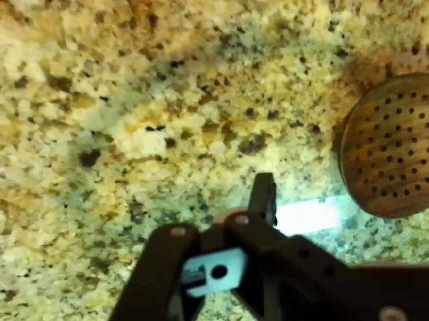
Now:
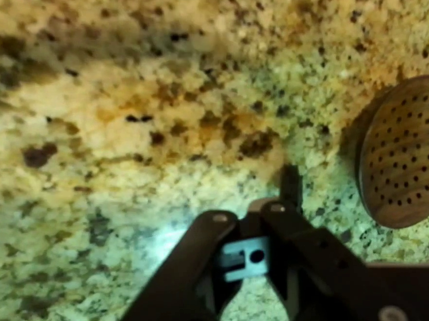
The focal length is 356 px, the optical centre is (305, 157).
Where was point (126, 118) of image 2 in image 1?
[146, 128]
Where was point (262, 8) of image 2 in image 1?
[243, 32]
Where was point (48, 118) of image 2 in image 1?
[92, 131]
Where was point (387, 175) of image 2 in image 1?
[380, 168]
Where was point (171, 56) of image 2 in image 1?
[173, 79]
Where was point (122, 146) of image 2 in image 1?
[145, 150]
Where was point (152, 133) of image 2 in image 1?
[166, 139]
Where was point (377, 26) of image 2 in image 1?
[357, 32]
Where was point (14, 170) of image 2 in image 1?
[75, 168]
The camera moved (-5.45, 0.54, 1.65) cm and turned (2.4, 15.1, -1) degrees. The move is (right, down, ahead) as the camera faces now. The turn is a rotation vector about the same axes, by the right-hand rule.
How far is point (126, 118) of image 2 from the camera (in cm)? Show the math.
Match in image 1: (146, 128)
Lens distortion: small
Without the rotation = (146, 128) rotated by (-2.4, -15.1, 1) degrees = (16, 135)
Parallax in x = 16 - 126 = -110 px
Pixels from centre = 16 - 305 = -289 px
Depth = (focal length * move right - pixels from centre * move ahead) / parallax = (356 * (-5.45) - (-289) * 1.65) / (-110) = (-1940.2 - (-476.85)) / (-110) = -1463.35 / (-110) = 13.3 cm
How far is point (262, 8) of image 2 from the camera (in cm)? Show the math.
Match in image 1: (243, 32)
Lens distortion: small
Without the rotation = (243, 32) rotated by (-2.4, -15.1, 1) degrees = (143, 37)
Parallax in x = 143 - 262 = -119 px
Pixels from centre = 143 - 305 = -162 px
Depth = (focal length * move right - pixels from centre * move ahead) / parallax = (356 * (-5.45) - (-162) * 1.65) / (-119) = (-1940.2 - (-267.3)) / (-119) = -1672.9 / (-119) = 14.1 cm
